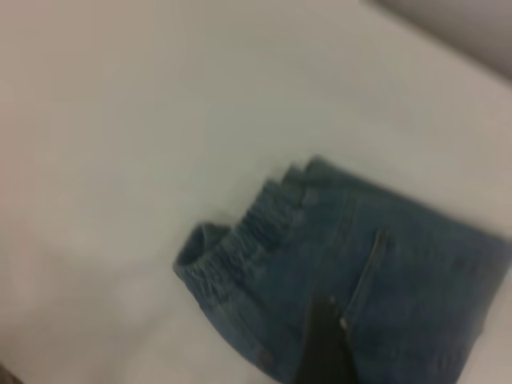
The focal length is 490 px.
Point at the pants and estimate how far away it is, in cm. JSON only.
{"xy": [376, 280], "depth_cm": 51.3}
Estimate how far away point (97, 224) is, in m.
0.545
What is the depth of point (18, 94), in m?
0.589
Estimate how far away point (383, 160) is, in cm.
55.4
